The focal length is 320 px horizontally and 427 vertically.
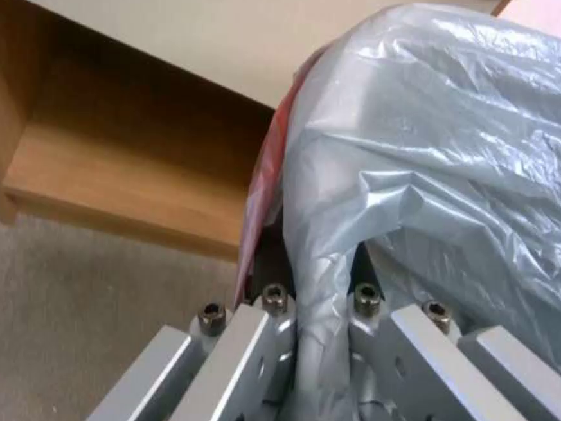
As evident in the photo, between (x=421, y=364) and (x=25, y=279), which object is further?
(x=25, y=279)

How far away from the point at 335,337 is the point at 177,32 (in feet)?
0.652

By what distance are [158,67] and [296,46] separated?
386 mm

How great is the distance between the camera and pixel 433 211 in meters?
0.119

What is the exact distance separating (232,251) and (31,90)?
1.016 feet

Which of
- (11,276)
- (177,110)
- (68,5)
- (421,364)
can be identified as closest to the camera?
(421,364)

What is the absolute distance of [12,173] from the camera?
370 mm

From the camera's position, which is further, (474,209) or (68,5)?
(68,5)

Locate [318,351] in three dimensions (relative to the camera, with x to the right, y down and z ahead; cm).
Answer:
(1.1, 3.2, 9.4)

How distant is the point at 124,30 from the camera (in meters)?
0.219

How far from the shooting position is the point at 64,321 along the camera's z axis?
396 mm

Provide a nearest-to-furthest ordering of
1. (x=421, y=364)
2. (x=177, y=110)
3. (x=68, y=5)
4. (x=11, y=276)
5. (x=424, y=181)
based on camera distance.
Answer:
(x=421, y=364) → (x=424, y=181) → (x=68, y=5) → (x=11, y=276) → (x=177, y=110)

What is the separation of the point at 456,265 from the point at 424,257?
0.045 feet

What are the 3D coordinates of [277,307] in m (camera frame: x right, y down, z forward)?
(-0.001, 0.023, 0.098)

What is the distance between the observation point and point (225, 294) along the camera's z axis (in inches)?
19.98

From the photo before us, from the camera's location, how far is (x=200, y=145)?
0.514m

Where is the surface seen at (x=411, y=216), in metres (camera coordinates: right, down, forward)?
(0.049, 0.002, 0.120)

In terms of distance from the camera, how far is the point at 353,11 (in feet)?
0.714

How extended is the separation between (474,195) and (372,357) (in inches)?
2.55

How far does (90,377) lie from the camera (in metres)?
0.384

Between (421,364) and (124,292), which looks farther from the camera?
(124,292)

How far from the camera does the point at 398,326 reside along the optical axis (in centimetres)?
8.1
